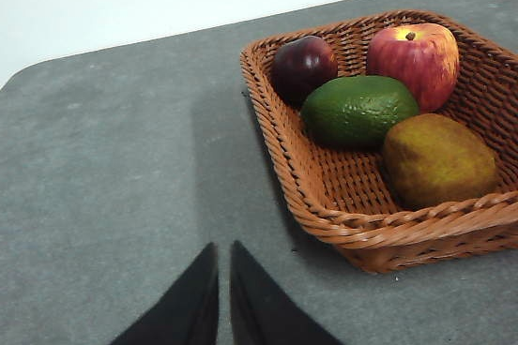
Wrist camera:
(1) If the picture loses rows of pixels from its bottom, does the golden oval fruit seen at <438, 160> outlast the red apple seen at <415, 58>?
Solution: no
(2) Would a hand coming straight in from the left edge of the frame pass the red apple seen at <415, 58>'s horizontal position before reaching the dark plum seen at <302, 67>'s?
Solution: no
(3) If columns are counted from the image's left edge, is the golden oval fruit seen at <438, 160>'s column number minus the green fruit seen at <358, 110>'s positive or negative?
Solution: positive
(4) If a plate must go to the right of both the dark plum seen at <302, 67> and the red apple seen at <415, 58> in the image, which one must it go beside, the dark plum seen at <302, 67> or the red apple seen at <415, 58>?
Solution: the red apple
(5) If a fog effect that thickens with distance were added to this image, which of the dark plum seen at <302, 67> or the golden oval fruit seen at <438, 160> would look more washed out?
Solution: the dark plum
